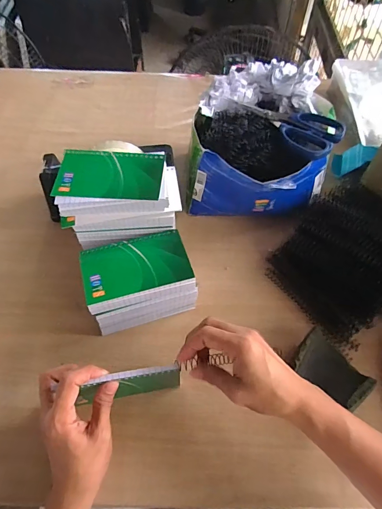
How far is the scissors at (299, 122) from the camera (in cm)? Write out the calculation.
Edge pixels: (239, 103), (340, 142)
Real size across the view ≈ 15.3 cm
Size in the image = √((340 − 239)² + (142 − 103)²) = 108 px
Focal length ≈ 340 px
Distance from the camera = focal length × real size ÷ size in the image = 340 × 15.3 ÷ 108 = 48.2 cm
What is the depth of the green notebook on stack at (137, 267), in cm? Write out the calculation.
Edge pixels: (83, 288), (189, 260)
Real size across the view ≈ 13.8 cm
Size in the image = √((189 − 83)² + (288 − 260)²) = 110 px
Distance from the camera = focal length × real size ÷ size in the image = 340 × 13.8 ÷ 110 = 42.7 cm
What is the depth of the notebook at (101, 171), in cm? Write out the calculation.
Edge pixels: (57, 173), (162, 176)
Real size across the view ≈ 12.9 cm
Size in the image = √((162 − 57)² + (176 − 173)²) = 105 px
Distance from the camera = focal length × real size ÷ size in the image = 340 × 12.9 ÷ 105 = 41.8 cm
